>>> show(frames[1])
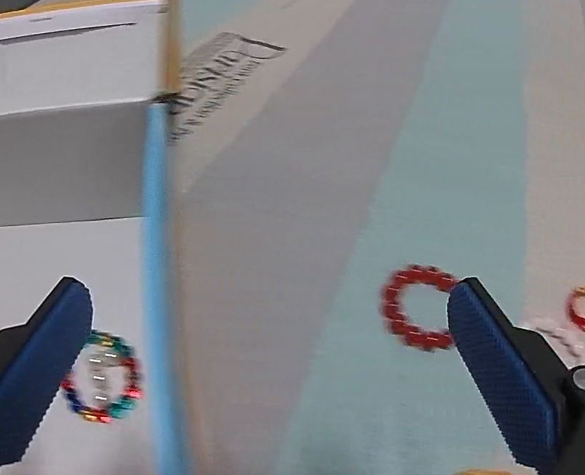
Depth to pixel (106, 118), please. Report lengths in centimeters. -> 27.3
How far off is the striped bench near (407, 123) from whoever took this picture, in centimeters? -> 46.3
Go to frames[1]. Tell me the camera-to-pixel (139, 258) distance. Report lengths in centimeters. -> 33.7
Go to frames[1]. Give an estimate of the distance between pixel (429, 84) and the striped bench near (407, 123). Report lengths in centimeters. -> 9.9
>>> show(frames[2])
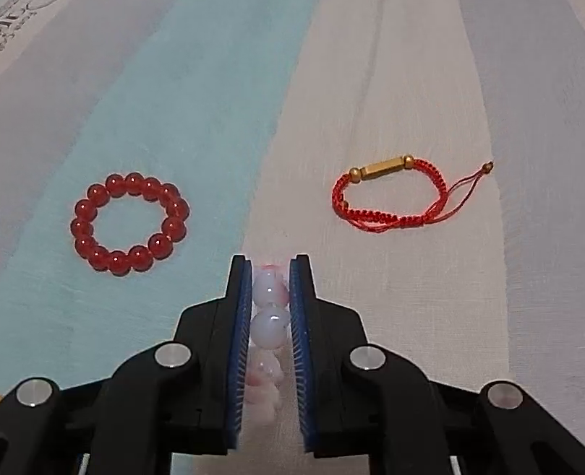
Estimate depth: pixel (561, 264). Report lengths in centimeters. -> 23.3
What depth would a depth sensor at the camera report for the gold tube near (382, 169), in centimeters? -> 26.7
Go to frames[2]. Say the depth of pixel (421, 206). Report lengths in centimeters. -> 25.8
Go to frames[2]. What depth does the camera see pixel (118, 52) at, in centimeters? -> 35.8
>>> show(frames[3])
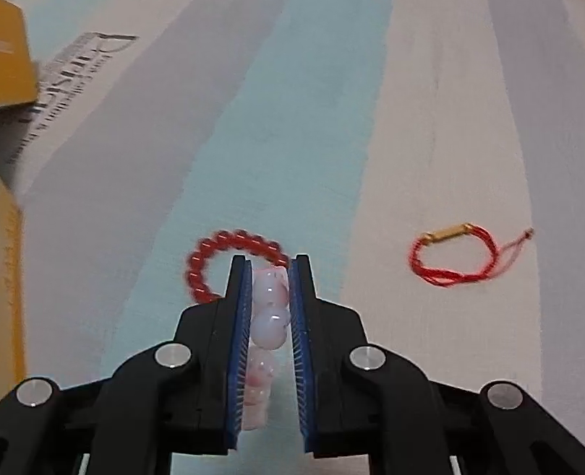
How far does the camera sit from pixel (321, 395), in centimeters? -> 7.8
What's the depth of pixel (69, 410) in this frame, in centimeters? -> 7.2
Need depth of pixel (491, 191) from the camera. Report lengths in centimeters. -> 35.5
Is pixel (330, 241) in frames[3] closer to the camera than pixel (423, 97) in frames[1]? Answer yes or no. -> yes
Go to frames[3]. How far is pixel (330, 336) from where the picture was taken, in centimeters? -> 9.4
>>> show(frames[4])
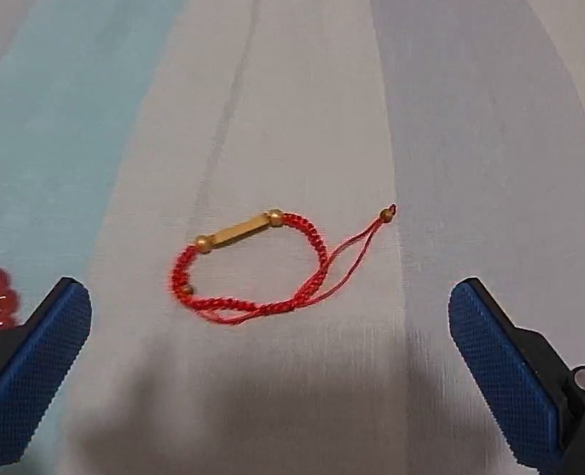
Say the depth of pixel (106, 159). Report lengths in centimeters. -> 23.2
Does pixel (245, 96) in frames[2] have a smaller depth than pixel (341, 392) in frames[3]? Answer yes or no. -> no
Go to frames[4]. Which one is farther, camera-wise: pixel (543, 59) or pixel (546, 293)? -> pixel (543, 59)
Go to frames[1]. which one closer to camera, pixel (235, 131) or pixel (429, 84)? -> pixel (235, 131)
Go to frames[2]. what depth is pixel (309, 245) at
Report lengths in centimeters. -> 24.8
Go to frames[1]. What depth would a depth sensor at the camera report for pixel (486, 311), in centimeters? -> 9.4
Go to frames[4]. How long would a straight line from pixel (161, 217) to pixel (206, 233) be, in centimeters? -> 2.5
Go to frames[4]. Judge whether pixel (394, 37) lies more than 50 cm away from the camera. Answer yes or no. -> no
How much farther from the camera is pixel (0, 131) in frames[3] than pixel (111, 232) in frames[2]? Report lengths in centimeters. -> 16.5
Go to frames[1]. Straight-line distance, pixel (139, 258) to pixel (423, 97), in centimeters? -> 36.9
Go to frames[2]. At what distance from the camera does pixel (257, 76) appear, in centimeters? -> 32.9
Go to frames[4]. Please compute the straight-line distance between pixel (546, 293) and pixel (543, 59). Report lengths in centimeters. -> 18.0
